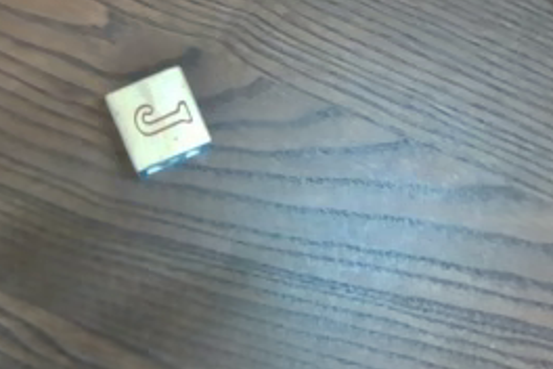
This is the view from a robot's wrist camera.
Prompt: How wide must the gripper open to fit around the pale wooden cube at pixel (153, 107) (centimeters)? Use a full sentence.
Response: A grasp on the pale wooden cube at pixel (153, 107) requires a jaw opening of about 2.9 centimeters.

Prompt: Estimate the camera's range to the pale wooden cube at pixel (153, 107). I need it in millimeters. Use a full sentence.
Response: Relative to the camera, the pale wooden cube at pixel (153, 107) sits at a depth of 247 millimeters.

